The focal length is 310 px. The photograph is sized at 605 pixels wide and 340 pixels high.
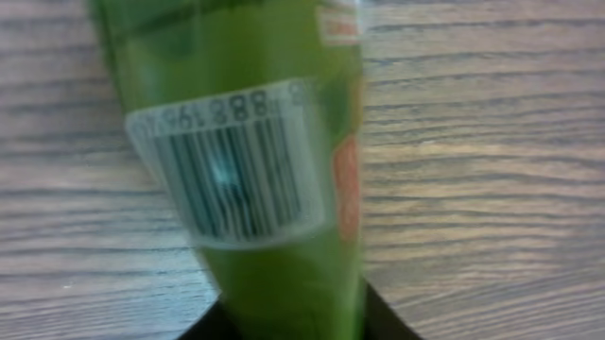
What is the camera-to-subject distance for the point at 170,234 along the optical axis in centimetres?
11.1

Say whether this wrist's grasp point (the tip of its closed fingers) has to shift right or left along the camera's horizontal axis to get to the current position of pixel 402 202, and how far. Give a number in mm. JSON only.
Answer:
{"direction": "right", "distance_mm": 42}

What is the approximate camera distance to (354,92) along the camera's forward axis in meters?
0.11

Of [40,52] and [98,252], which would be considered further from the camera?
[98,252]

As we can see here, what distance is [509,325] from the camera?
162mm

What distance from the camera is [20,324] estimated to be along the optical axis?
11.0 centimetres

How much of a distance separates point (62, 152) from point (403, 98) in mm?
115

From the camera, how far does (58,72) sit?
0.292ft

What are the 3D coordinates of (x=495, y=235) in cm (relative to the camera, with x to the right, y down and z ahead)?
(9.1, 3.1, 14.1)

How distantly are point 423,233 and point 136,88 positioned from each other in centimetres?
12.3

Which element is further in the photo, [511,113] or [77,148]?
[511,113]

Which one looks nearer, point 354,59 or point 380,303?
point 380,303

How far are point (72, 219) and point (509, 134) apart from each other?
0.17m

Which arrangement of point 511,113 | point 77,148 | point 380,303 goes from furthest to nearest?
point 511,113 > point 77,148 > point 380,303

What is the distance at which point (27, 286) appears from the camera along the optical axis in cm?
10.6

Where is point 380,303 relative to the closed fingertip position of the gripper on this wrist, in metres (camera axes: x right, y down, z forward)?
(0.018, -0.005, -0.027)

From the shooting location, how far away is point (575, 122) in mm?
130

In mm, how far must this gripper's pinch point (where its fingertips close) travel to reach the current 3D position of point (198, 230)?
39

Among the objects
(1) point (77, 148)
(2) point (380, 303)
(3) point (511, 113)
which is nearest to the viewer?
(2) point (380, 303)

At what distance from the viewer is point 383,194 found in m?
0.12

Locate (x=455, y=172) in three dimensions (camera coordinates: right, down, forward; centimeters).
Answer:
(6.4, 0.2, 12.6)

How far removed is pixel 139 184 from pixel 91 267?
37 millimetres

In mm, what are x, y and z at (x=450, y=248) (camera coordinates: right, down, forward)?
(68, 36, 138)

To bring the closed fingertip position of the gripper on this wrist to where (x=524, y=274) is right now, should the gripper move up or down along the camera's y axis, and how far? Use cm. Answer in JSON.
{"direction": "down", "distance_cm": 1.8}

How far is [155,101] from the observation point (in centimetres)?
9.7

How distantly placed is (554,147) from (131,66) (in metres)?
0.17

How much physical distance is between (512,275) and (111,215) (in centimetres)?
18.1
